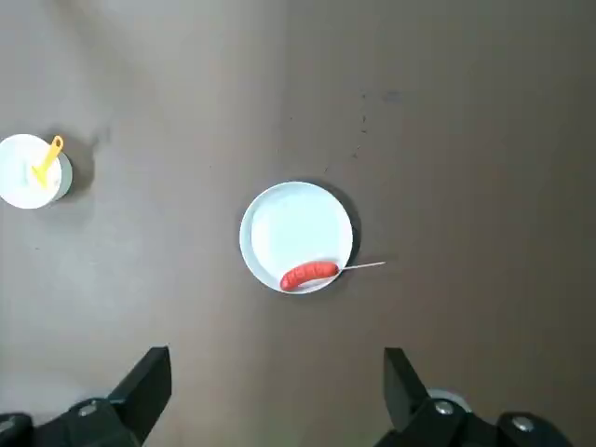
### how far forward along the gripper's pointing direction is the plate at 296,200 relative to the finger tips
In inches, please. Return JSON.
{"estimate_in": 17.6}

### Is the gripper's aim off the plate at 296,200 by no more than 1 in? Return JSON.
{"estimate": false}

